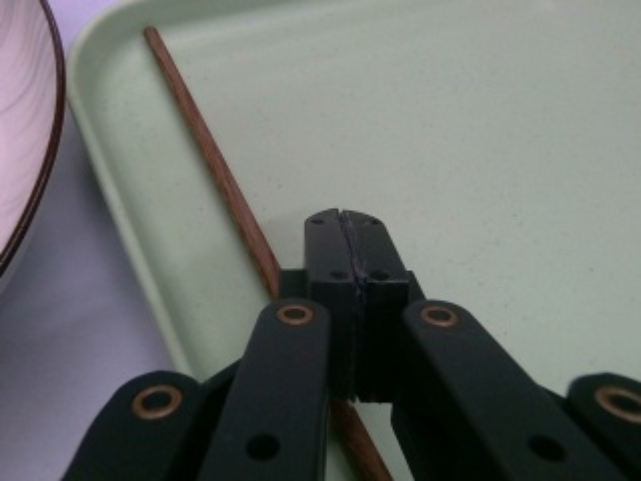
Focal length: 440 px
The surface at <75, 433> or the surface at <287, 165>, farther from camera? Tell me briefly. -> The surface at <287, 165> is further away.
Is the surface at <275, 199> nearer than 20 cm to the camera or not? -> Yes.
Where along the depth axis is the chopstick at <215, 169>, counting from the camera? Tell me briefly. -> Around 11.9 cm.
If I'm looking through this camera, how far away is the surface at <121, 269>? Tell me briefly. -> I'd estimate 10.6 cm.
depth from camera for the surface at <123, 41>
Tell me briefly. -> Looks like 12.8 cm.
